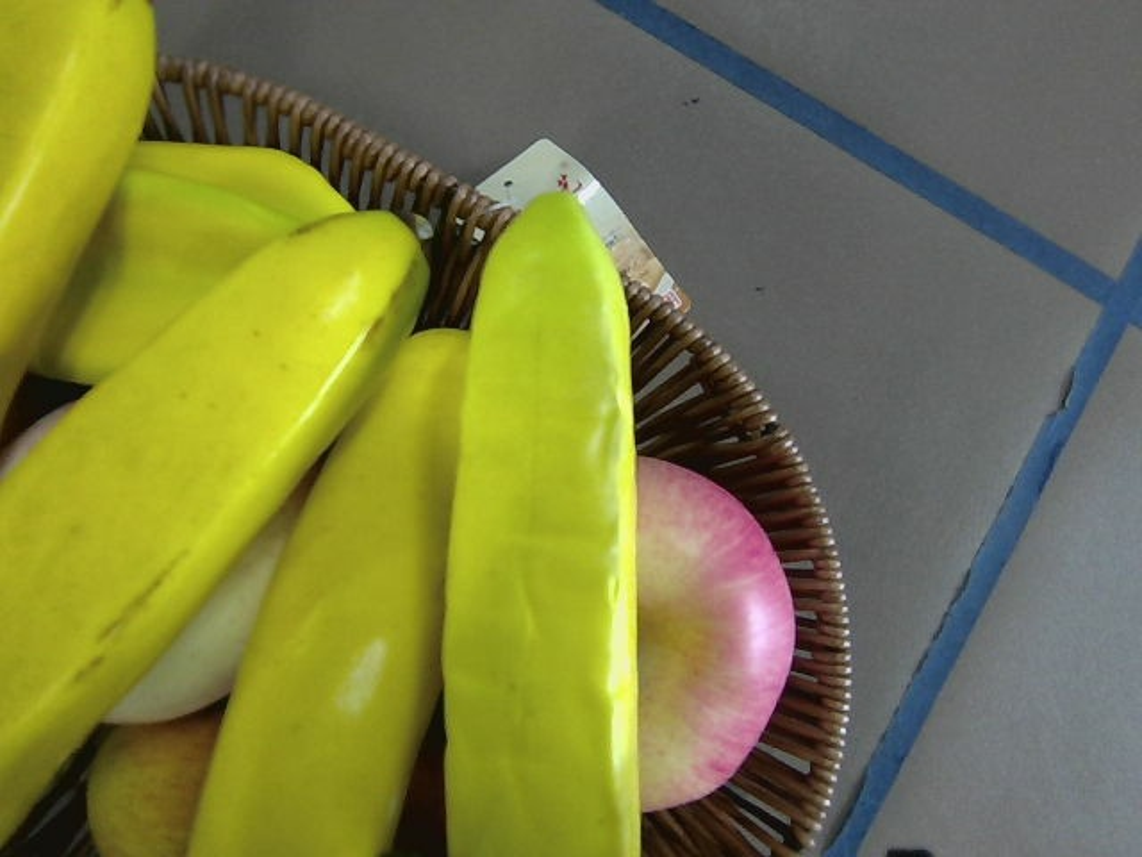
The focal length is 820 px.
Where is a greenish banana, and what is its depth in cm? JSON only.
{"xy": [132, 507], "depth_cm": 14.4}
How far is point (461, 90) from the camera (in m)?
0.262
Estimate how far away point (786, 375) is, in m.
0.265
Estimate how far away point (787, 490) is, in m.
0.221
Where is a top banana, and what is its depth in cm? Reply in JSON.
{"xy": [77, 58], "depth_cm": 15.6}
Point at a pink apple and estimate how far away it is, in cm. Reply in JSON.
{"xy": [716, 602], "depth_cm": 17.5}
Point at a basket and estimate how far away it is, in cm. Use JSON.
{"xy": [703, 418], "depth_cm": 23.0}
